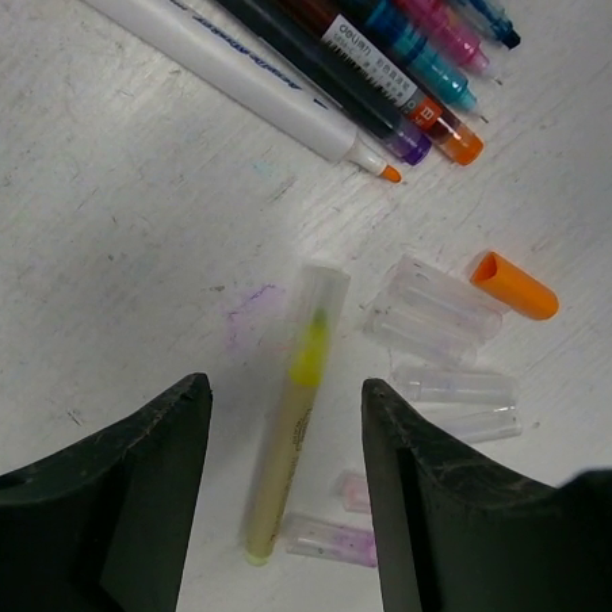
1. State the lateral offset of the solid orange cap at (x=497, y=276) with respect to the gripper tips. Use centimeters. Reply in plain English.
Should be 7.0 centimeters right.
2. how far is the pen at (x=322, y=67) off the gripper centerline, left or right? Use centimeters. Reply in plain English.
1.0 centimeters right, roughly.
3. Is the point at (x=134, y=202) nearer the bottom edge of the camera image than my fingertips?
No.
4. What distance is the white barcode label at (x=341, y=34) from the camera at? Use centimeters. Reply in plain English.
Roughly 14.3 centimeters.
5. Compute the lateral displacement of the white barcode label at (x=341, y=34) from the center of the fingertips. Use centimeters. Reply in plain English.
Looks like 1.5 centimeters right.
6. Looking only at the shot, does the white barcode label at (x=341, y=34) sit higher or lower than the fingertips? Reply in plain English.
The white barcode label at (x=341, y=34) is higher in the shot.
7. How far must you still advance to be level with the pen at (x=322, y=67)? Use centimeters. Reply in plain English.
6.8 centimeters more.
